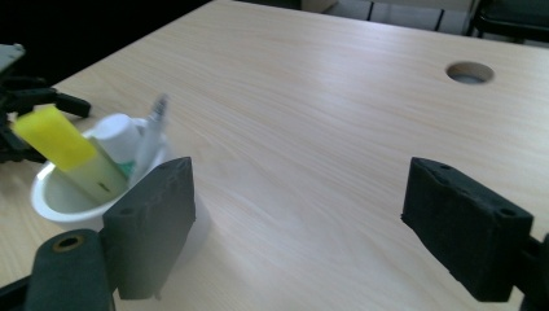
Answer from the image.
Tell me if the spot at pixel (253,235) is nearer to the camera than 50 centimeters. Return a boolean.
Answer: true
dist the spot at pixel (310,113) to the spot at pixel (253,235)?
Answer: roughly 160 millimeters
